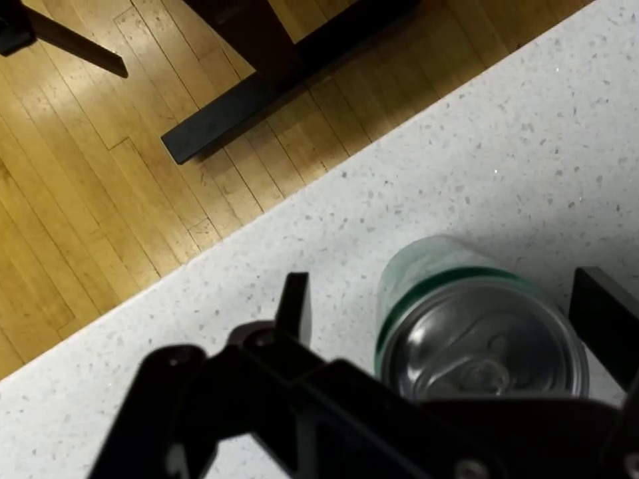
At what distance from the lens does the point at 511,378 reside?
0.121 m

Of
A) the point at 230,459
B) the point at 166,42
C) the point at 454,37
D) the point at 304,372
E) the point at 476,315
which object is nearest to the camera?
the point at 304,372

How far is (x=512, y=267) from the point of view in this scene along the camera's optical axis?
0.746 ft

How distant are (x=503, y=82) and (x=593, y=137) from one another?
4.9 centimetres

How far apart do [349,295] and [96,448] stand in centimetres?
15.1

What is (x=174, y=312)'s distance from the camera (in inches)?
9.68

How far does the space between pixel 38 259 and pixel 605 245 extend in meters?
1.318

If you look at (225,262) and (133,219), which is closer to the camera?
(225,262)

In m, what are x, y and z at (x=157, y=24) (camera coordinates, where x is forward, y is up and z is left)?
(1.155, 0.496, 0.373)

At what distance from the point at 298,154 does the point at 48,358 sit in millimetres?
919

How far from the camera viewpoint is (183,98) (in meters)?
1.162

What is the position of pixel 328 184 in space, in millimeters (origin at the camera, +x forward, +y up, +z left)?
(236, 27, -5)

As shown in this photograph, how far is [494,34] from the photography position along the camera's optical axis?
1.047 metres

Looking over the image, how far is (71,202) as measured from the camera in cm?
122.4

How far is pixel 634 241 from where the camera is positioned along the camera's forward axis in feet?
0.719

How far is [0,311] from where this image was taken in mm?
1276

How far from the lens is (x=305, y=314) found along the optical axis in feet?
0.457

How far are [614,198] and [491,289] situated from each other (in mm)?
138

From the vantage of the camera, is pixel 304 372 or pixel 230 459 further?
pixel 230 459

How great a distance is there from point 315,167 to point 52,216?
0.659m

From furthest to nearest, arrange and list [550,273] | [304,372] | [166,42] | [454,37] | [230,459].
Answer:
1. [166,42]
2. [454,37]
3. [230,459]
4. [550,273]
5. [304,372]

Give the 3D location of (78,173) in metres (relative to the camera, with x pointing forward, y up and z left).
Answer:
(1.216, 0.160, 0.579)

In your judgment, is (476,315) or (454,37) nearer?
(476,315)
